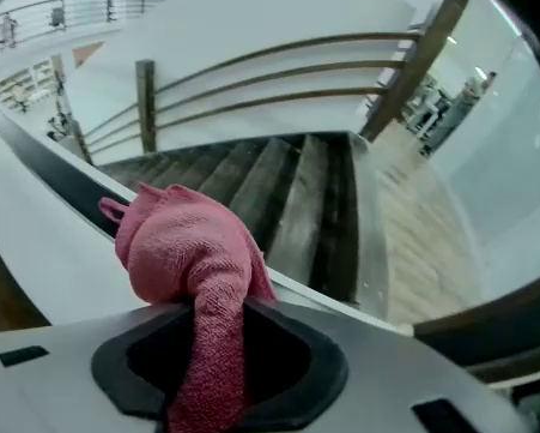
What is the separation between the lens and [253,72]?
3.977ft

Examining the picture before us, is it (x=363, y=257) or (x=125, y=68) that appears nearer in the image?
(x=363, y=257)

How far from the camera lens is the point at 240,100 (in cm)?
139.4

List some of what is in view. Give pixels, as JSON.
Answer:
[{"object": "handrail", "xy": [47, 162]}, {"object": "stairs", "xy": [285, 193]}, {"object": "cloth", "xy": [189, 247]}]

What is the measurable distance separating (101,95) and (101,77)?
0.292 metres

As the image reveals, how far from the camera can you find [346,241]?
0.734 meters

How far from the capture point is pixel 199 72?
1.254m

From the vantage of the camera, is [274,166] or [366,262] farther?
[274,166]

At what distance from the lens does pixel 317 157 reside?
1.224 metres

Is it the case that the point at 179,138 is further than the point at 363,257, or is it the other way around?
the point at 179,138

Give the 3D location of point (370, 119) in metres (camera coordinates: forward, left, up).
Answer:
(1.223, -0.767, 0.683)

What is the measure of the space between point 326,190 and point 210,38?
4.863 feet

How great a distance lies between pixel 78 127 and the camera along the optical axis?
2.043m

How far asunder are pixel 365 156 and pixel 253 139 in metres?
0.924

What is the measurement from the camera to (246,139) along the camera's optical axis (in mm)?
1574

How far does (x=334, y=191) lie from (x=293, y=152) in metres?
0.543

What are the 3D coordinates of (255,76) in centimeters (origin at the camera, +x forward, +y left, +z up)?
(122.7, 5.6, 110.0)

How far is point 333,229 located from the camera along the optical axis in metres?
0.867
